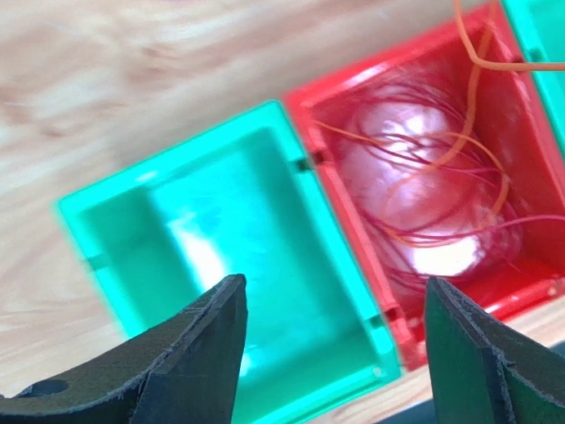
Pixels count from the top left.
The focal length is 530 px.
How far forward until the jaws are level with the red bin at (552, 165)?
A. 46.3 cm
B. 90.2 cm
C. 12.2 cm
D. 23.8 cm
C
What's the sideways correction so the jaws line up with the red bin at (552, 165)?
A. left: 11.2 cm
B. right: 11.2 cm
B
